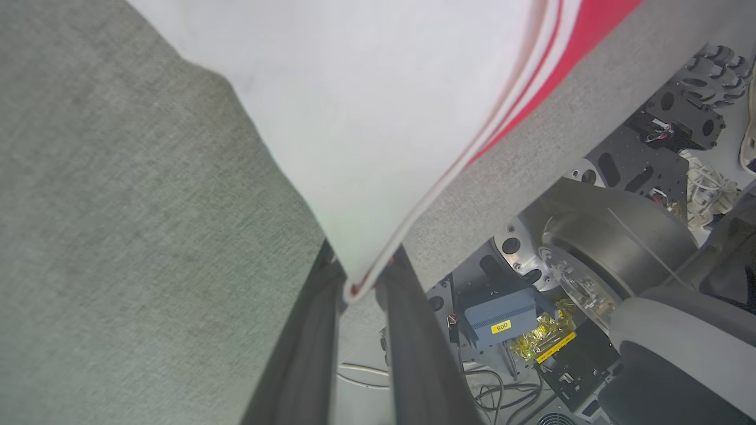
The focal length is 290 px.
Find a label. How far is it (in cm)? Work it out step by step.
Pixel: (568, 338)
Opposite edges: (537, 362), (574, 334)
Size in pixels = sqrt((574 - 537)**2 + (362 - 334)**2) = 46 px
Actual size ~ 8.1 cm
Depth = focal length * actual size / size in pixels = 290 * 8.1 / 46 = 51.1 cm
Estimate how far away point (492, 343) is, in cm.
45.2
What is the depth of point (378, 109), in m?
0.10
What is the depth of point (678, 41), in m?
0.13
